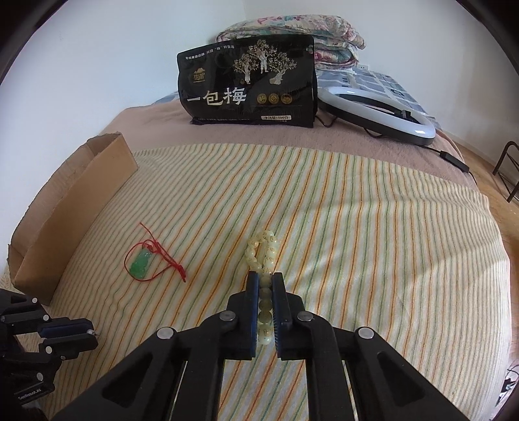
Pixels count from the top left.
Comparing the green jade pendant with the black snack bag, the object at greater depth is the black snack bag.
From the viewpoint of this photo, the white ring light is 0.23 m away.
